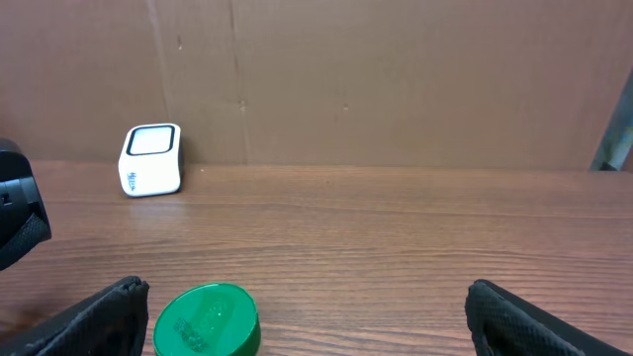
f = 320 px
pixel (x=594, y=172) z-depth: 0.600 metres
pixel (x=462, y=118) z-depth: 0.572 metres
sensor-to-pixel (x=577, y=321) distance: 0.302 metres
depth reading for pixel (x=115, y=69): 0.587 metres
pixel (x=632, y=108) distance from viewpoint: 0.541 metres
camera depth of pixel (x=68, y=168): 0.630 metres
